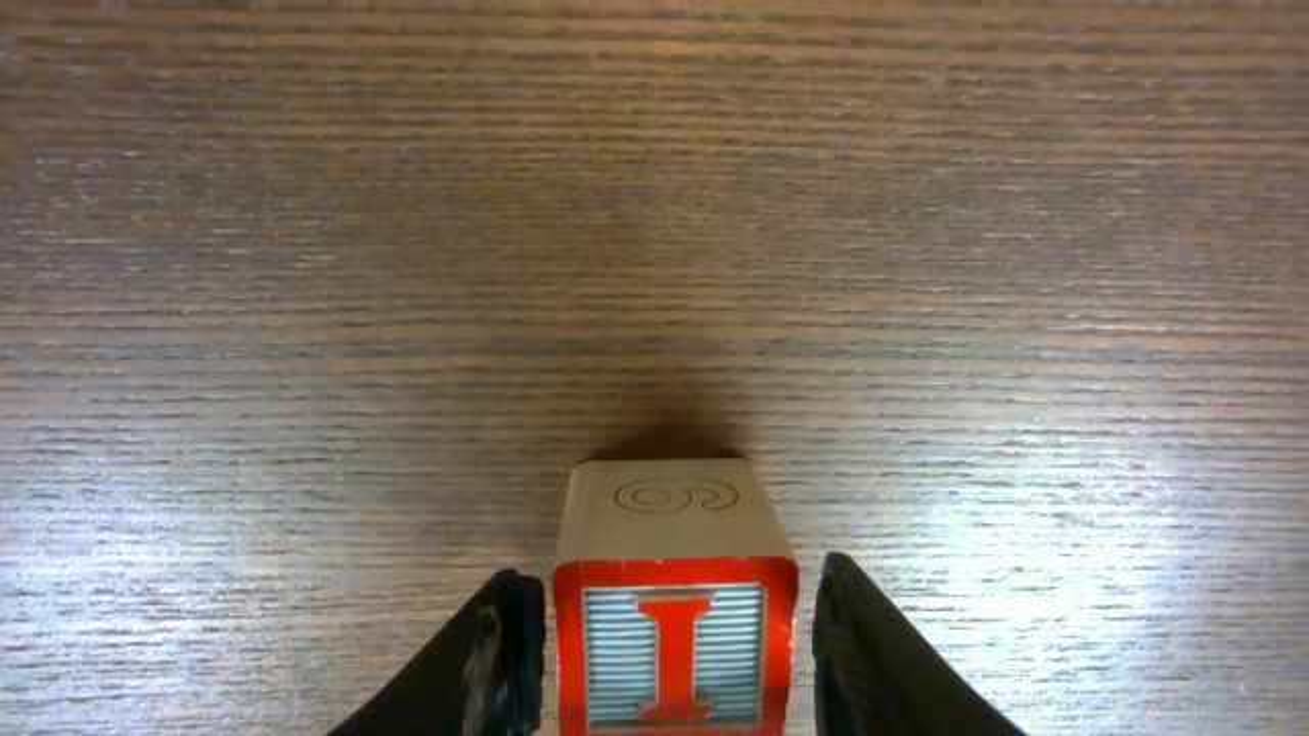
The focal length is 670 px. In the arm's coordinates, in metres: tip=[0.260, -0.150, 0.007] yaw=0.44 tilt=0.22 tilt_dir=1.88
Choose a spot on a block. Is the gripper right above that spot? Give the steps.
Block: pixel (675, 561)
Spot straight below the gripper: (649, 603)
Gap right in the image ≈ 0.003 m
Gap up in the image ≈ 0.013 m
Image right, in the arm's axes = (cos(yaw), sin(yaw)) = (cos(0.44), sin(0.44)) = (0.905, 0.426)
Image up, in the arm's axes = (-sin(yaw), cos(yaw)) = (-0.426, 0.905)
Move = gap right × image right + gap up × image up = 0.003 × (0.905, 0.426) + 0.013 × (-0.426, 0.905) = (-0.003, 0.013) m
Target = tip + move = (0.260, -0.150) + (-0.003, 0.013) = (0.257, -0.137) m
Distance to move = √((-0.003)² + 0.013²) = 0.013 m
Lined up (within 0.02 m)? 0.013 < 0.02, so yes
